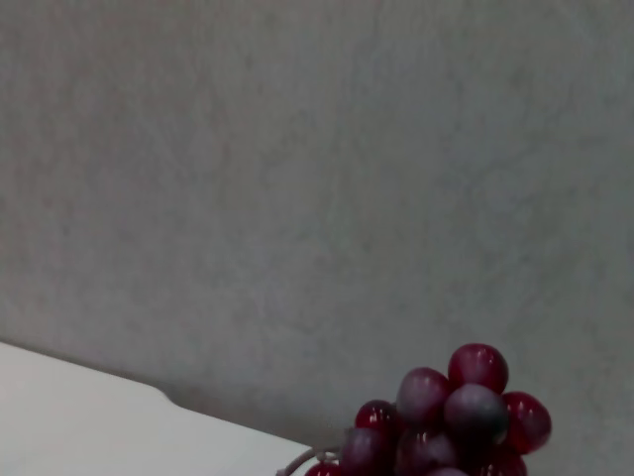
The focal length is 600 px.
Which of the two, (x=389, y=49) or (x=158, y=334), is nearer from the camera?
(x=389, y=49)

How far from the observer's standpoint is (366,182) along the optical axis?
21.47 inches

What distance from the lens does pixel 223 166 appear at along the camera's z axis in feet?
1.982

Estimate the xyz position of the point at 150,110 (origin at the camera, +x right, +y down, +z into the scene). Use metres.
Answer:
(-0.182, -0.135, 0.632)

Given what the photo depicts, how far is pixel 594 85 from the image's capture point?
1.512 ft

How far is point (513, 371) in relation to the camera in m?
0.513

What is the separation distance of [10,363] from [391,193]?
0.474 m

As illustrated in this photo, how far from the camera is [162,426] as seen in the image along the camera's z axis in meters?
0.572

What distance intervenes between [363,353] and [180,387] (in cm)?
21.7

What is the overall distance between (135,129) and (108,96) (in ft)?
0.161

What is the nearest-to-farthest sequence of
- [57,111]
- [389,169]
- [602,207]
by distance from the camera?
[602,207] < [389,169] < [57,111]

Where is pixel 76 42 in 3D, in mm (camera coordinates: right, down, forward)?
(-269, -215, 660)

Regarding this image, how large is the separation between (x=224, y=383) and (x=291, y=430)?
3.42 inches

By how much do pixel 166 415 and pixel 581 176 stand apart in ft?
1.432

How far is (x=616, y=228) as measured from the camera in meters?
0.467

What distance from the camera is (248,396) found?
0.620 metres

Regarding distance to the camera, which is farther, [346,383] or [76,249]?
[76,249]

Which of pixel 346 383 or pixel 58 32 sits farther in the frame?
pixel 58 32

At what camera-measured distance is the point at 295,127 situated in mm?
567

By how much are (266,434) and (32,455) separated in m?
0.201

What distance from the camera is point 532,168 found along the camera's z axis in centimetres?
48.6

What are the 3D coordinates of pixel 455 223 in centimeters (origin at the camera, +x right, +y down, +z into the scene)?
(11.3, -1.4, 51.7)

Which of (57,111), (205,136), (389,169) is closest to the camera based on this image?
(389,169)
